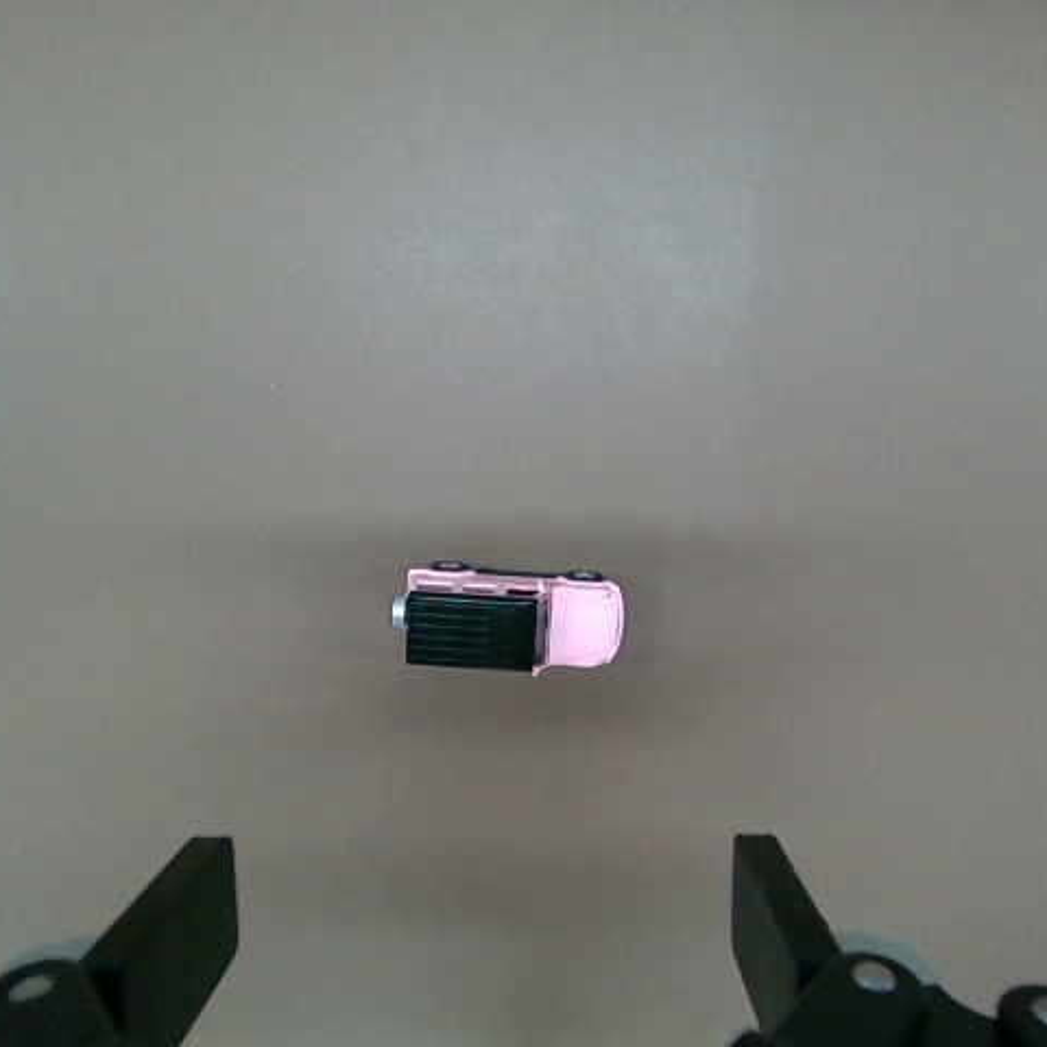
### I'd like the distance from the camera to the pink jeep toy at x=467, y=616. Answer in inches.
Close to 17.9 in.

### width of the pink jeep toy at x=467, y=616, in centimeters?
Maybe 5.3 cm.

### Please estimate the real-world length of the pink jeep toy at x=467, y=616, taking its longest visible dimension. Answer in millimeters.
I'd say 129 mm.

